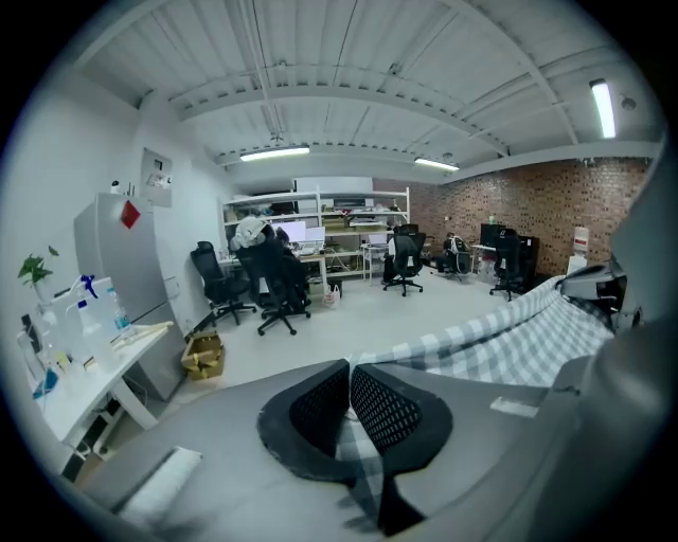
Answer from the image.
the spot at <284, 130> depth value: 2.04 metres.
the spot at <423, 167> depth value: 3.46 metres.
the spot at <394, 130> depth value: 2.16 metres.
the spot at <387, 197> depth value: 3.34 metres.
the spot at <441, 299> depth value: 2.24 metres.
